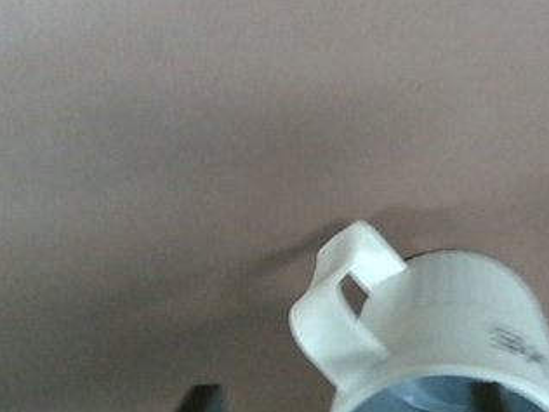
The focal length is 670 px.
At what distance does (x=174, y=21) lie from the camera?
10.29 inches

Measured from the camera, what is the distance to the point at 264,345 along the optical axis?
0.965ft

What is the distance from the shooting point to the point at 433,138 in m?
0.255

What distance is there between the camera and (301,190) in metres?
0.272

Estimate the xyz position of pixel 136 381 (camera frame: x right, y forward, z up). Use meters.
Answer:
(-0.059, 0.314, -0.077)

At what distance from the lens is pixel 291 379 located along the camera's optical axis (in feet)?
0.974

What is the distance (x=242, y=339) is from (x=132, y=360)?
0.167 ft

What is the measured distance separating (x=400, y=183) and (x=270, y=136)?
0.179 feet

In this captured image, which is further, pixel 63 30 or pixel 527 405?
pixel 63 30

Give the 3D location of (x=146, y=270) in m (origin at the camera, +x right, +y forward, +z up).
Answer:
(-0.052, 0.296, -0.026)

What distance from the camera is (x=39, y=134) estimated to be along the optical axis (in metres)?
0.289

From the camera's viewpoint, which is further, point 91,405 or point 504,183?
point 91,405

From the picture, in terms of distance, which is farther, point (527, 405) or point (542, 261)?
point (542, 261)

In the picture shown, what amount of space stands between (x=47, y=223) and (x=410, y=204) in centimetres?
15.2

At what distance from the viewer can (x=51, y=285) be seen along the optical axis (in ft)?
1.014

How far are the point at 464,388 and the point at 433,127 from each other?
102 mm

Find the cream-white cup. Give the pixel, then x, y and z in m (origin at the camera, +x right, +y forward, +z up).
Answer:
[440, 329], at (0.048, 0.191, -0.036)

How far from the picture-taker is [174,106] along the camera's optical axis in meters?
0.272
